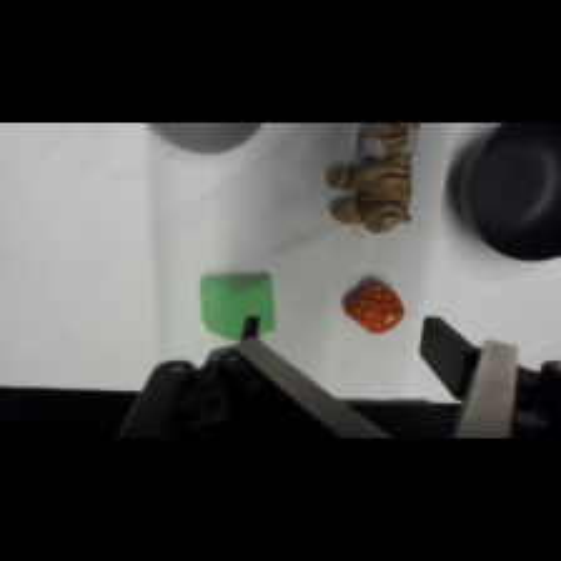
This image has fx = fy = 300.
Is the separation between the surface at (96, 291) and the camera under 0.84 m?
yes
Depth to the surface at (311, 194), please. Tell me briefly.
The range from the camera to the surface at (311, 194) is 0.394 m.
Find the distance between the surface at (437, 304) and the camera. Tell me briefly.
The camera sees the surface at (437, 304) at a depth of 0.441 m.
What's the distance to the surface at (532, 196) from the camera position? Tell me briefly.
The camera is separated from the surface at (532, 196) by 0.395 m.
